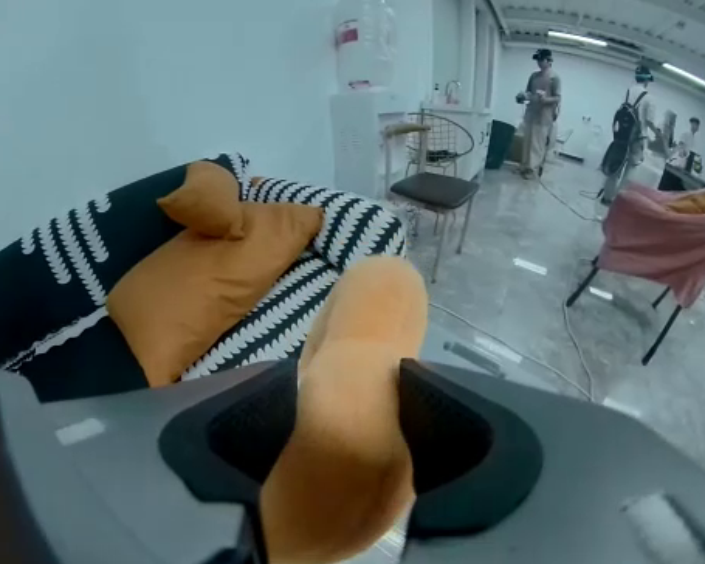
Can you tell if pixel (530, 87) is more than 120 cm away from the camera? yes
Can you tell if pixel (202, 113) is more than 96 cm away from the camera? no
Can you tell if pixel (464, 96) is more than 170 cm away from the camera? yes
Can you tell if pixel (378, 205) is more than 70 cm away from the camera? no
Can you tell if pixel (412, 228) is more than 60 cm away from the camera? yes
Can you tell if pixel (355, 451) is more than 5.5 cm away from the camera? yes
